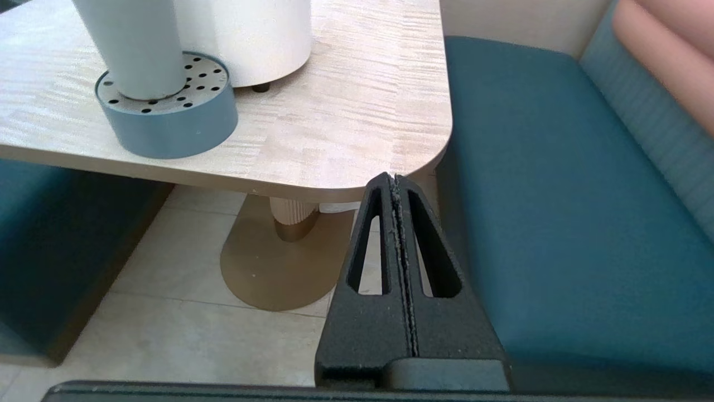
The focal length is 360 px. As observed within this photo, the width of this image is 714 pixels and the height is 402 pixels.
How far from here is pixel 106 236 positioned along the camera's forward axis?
94.3cm

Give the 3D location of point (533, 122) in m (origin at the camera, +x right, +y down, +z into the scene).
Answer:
(0.501, -0.225, 1.016)

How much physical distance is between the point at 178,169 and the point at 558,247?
27.32 inches

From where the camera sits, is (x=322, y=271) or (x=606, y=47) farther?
(x=606, y=47)

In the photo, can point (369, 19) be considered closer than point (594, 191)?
Yes

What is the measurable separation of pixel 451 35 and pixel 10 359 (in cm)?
179.7

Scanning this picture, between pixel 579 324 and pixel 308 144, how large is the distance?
0.551m

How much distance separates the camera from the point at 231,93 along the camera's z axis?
1.187 feet

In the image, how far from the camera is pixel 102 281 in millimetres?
960

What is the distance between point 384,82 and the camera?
0.472 m

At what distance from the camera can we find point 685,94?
93.5cm

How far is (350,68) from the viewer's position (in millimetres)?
494

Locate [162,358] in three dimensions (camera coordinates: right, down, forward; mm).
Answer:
(-498, 400, 898)

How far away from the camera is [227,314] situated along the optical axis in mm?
991

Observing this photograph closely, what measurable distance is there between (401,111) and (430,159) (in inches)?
3.55

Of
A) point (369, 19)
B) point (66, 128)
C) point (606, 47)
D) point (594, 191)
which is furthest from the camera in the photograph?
point (606, 47)

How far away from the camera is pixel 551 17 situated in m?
1.434
